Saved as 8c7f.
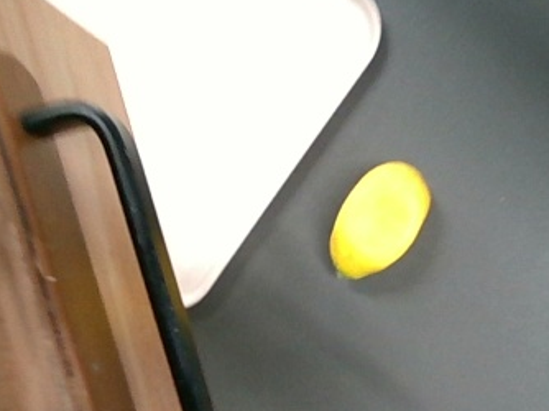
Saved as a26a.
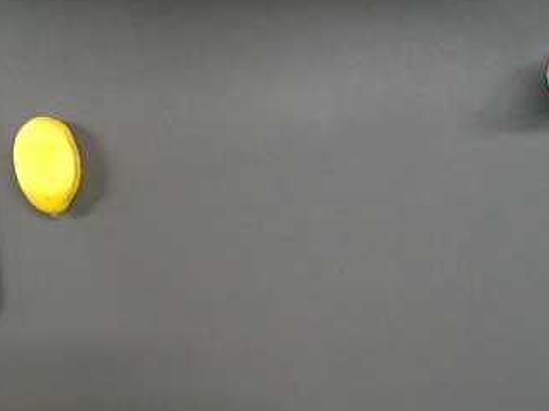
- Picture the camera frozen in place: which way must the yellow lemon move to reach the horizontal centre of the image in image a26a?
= right
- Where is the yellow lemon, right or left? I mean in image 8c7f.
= right
